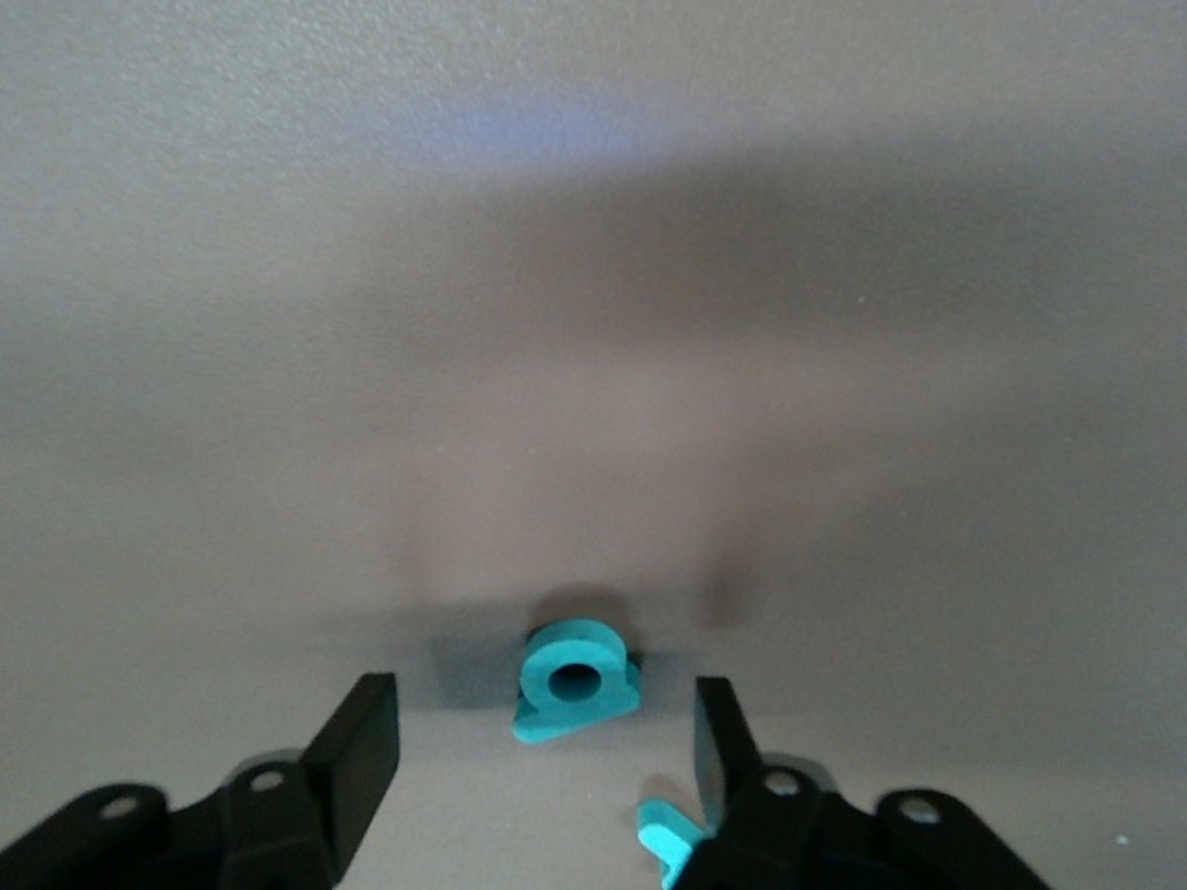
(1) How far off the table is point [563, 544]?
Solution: 0.0 centimetres
